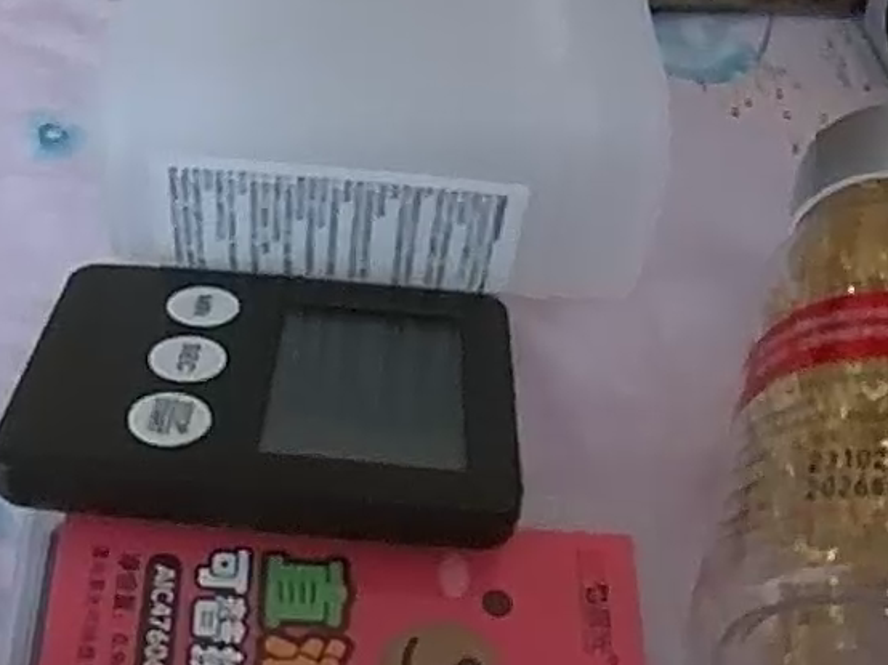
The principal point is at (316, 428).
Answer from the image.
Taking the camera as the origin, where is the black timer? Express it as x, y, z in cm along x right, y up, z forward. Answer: [-1.6, 0.4, 16.2]
